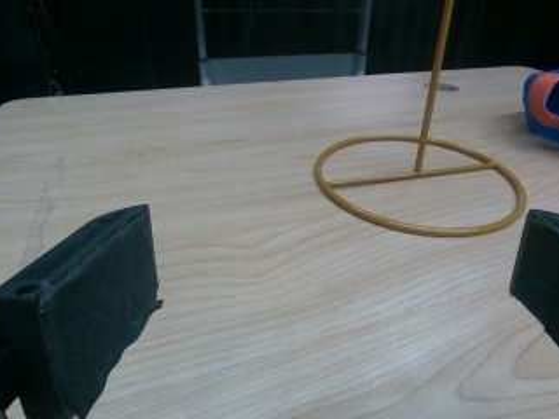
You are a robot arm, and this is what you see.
Which of the two, pixel (240, 264) or pixel (435, 358), is further from the camera?
Answer:
pixel (240, 264)
ok so pixel (516, 20) and pixel (205, 156), which one is further away from the camera in this shot
Answer:
pixel (516, 20)
Pixel (467, 82): less than 1000 mm from camera? Return a boolean.
Answer:
true
I'm checking: pixel (327, 199) further than 600 mm from the camera? Return a boolean.
Answer:
false
Calculate the distance from pixel (434, 266) to pixel (327, 199).
Answer:
88 mm
